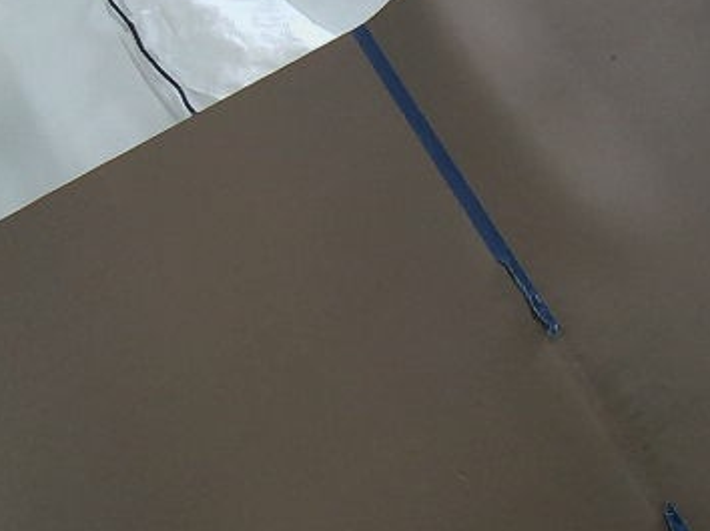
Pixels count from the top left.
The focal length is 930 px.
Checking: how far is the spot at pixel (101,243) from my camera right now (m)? It's 0.594 m away.
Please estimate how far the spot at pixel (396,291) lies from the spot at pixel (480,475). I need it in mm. Estimated: 117 mm.
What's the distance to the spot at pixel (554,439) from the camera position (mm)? It's 472 mm away.
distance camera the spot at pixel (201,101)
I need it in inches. I'd estimate 29.6 in.
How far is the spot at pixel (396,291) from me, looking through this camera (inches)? Roughly 20.9 in.
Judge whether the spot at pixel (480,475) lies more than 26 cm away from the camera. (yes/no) yes
